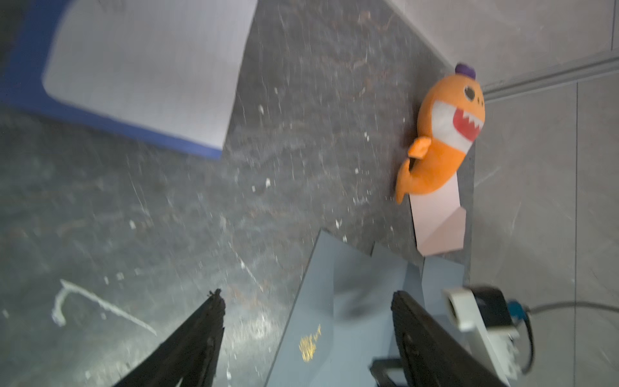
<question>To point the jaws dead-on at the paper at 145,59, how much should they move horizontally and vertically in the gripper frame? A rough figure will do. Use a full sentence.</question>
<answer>Pointing the fingers straight at the paper at 145,59 calls for a shift of 122 millimetres left and 93 millimetres up.</answer>
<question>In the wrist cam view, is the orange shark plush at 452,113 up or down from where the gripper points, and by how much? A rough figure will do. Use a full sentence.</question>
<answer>For the arm to point straight at the orange shark plush, its up/down shift in the gripper's own frame is 29 millimetres up.</answer>
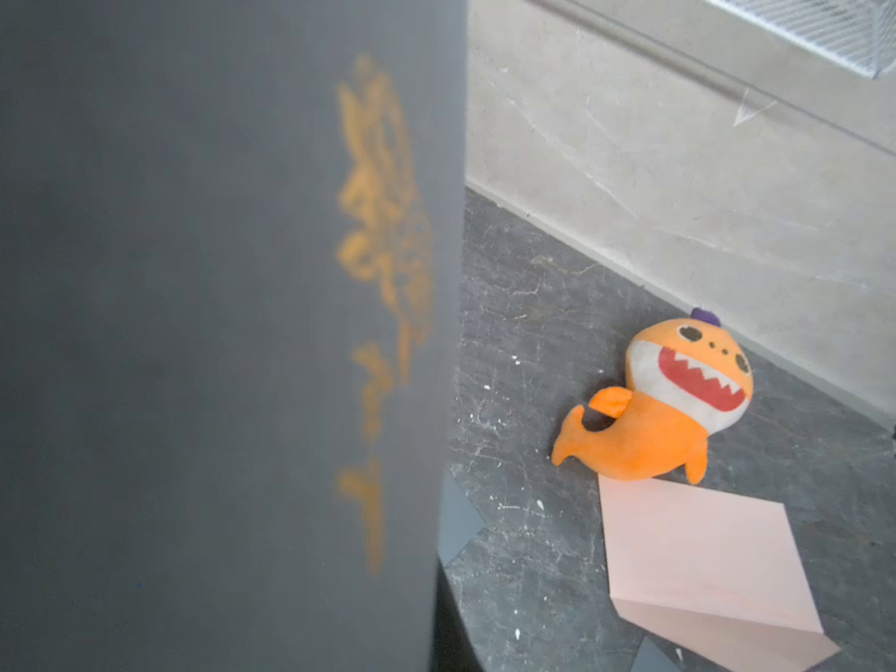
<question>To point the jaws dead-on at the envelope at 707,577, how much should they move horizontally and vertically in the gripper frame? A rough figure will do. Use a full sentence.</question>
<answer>Pointing the fingers straight at the envelope at 707,577 calls for a shift of 289 millimetres right and 276 millimetres down.</answer>
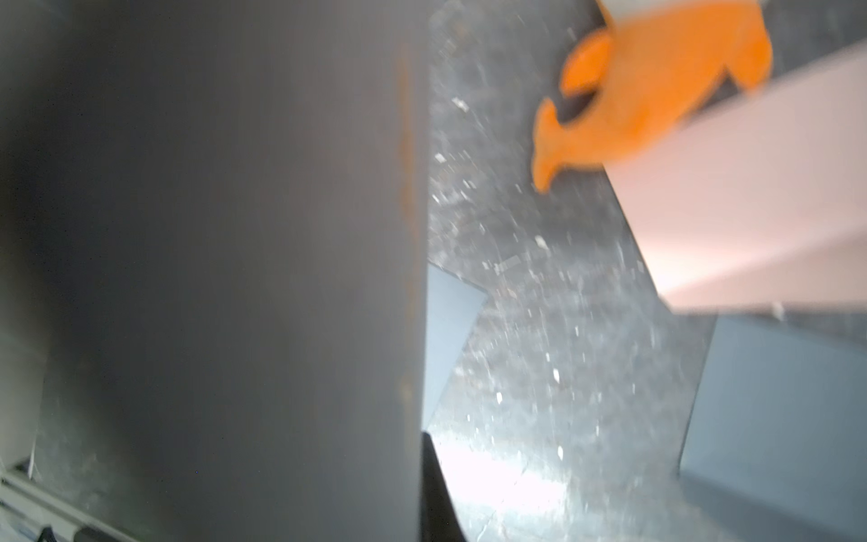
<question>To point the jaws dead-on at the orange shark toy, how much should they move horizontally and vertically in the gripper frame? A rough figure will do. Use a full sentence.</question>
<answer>Pointing the fingers straight at the orange shark toy calls for a shift of 152 millimetres right and 113 millimetres up.</answer>
